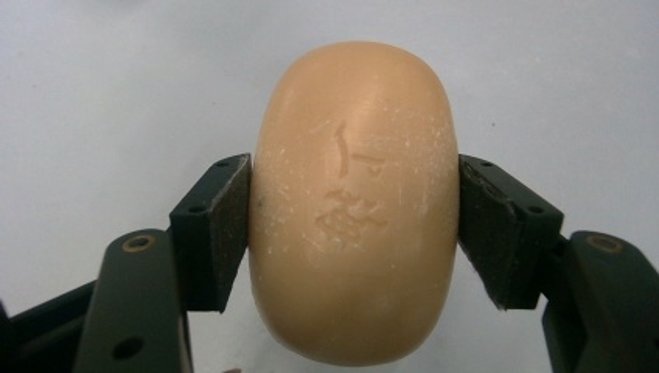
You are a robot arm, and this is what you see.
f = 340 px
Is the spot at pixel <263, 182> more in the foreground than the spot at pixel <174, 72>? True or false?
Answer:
True
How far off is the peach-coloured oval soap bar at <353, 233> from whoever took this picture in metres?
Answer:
0.079
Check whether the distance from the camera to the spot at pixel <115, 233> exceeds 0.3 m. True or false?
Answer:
False
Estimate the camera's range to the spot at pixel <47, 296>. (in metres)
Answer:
0.167
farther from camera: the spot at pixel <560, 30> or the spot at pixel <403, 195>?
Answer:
spot at pixel <560, 30>
